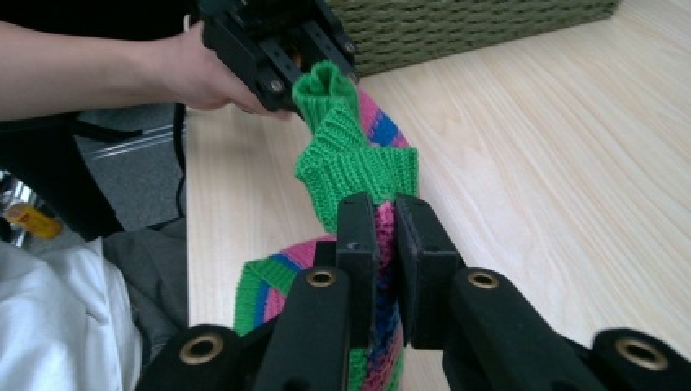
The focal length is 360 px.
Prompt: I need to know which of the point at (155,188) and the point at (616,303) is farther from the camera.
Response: It's the point at (155,188).

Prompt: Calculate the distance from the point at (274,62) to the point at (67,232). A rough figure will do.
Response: Looks like 122 cm.

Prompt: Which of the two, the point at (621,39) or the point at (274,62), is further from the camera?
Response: Probably the point at (621,39).

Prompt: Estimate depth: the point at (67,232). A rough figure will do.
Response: Estimated at 108 cm.

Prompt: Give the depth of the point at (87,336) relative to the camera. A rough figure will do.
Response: Depth: 31 cm.

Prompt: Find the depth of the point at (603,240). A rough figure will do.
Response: Estimated at 25 cm.

